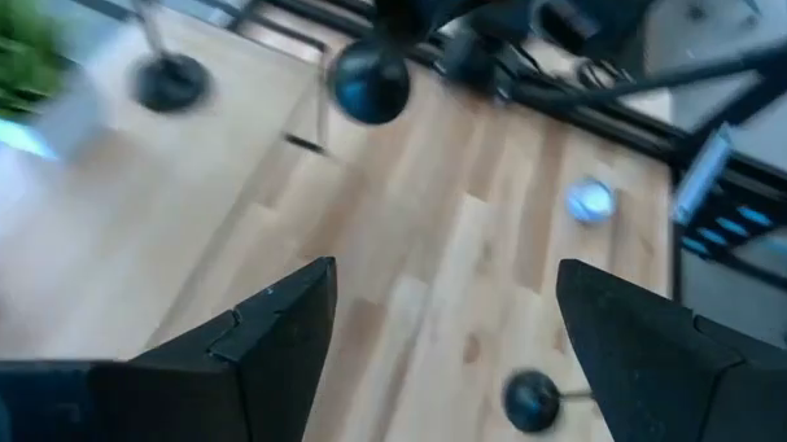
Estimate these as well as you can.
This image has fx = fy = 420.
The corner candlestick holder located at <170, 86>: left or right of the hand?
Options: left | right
left
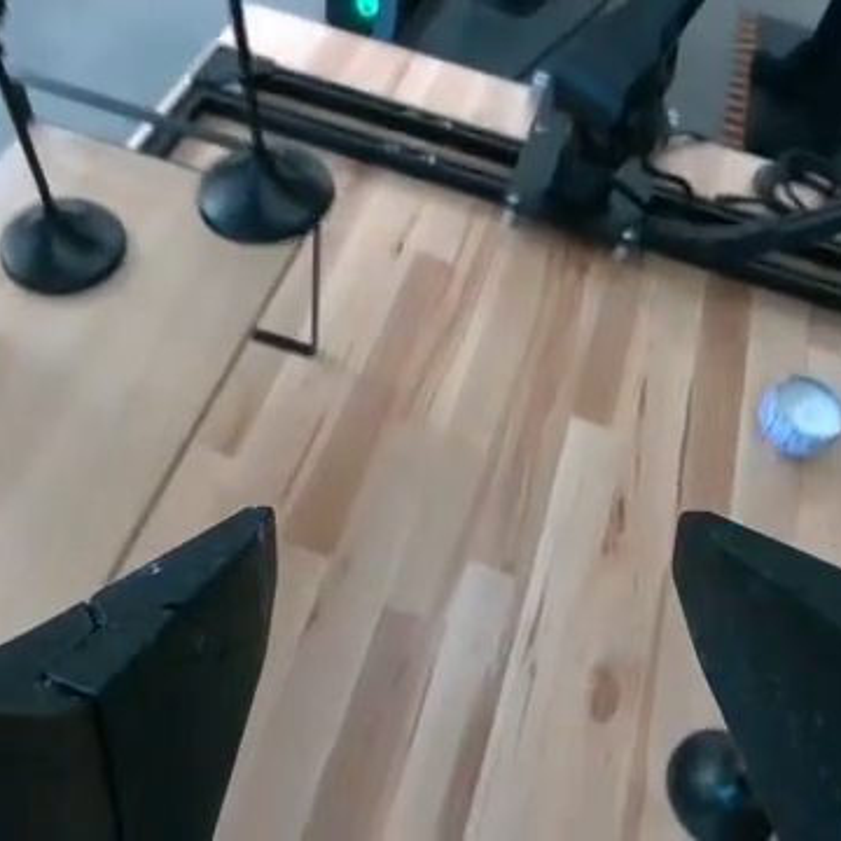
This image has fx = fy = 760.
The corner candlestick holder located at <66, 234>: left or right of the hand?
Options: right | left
left
